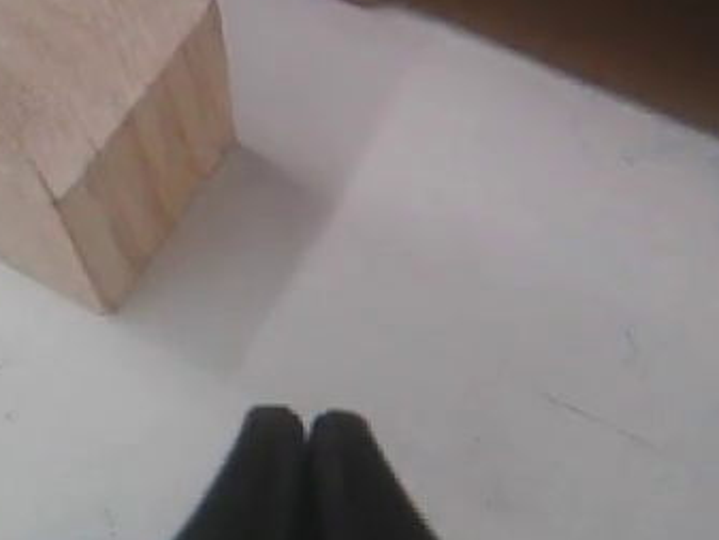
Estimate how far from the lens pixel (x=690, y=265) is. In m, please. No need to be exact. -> ~0.27 m
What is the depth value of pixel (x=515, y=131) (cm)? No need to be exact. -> ~29 cm
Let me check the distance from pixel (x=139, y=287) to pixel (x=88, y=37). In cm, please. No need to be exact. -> ~7 cm
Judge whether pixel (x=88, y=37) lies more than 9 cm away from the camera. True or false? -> true
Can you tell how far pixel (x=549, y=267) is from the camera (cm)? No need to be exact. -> ~27 cm
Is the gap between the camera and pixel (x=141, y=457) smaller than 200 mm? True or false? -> false
